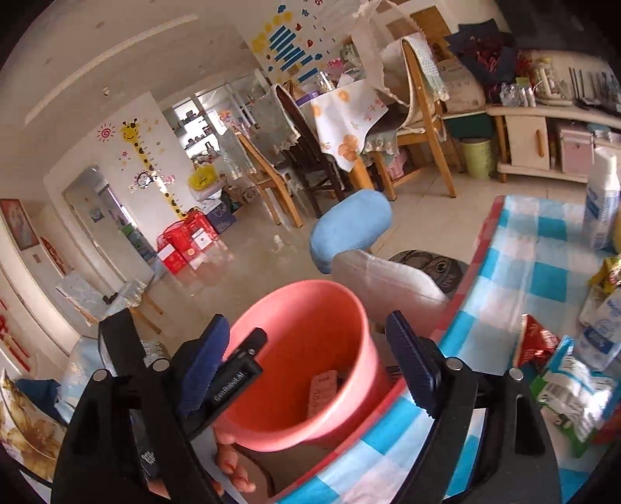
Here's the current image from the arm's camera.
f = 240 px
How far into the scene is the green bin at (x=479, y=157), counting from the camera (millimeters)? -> roughly 1029 millimeters
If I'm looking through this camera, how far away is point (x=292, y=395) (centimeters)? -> roughly 36.6 centimeters
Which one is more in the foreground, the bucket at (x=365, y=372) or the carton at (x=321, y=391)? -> the bucket
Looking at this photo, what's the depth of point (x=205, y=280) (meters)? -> roughly 1.956 meters
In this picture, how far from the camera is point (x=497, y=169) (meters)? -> roughly 0.964 meters
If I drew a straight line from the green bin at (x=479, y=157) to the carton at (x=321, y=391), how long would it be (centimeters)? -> roughly 142.7 centimeters
